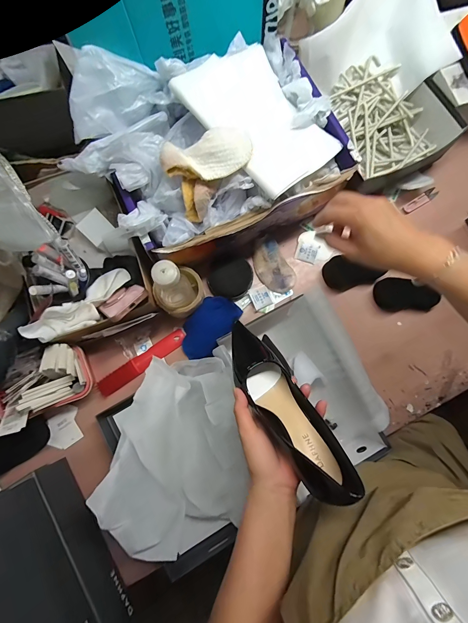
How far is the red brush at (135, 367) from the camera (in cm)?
58.5
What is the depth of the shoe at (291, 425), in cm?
36.9
